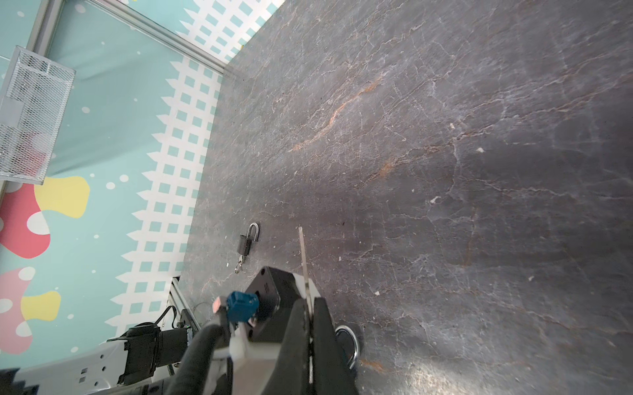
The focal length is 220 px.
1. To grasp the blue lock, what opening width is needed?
~0.7 in
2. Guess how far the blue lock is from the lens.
~4.9 in
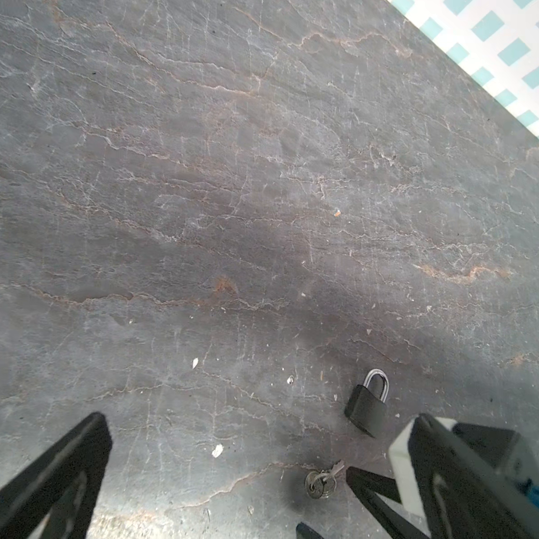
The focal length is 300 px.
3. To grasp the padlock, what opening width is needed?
~1.3 in
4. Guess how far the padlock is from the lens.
~10.1 in
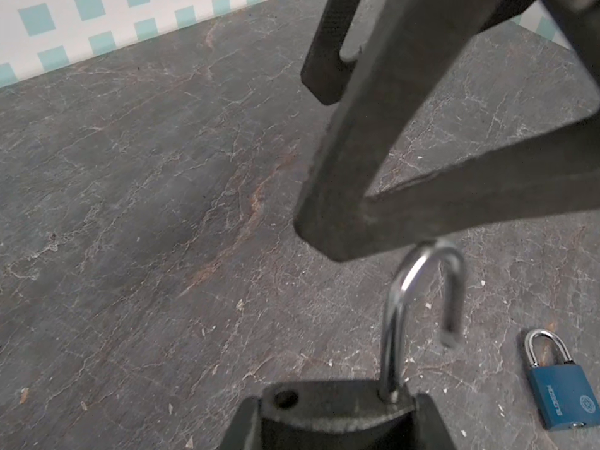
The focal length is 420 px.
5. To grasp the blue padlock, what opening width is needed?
~1.5 in
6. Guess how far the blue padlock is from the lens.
~10.8 in
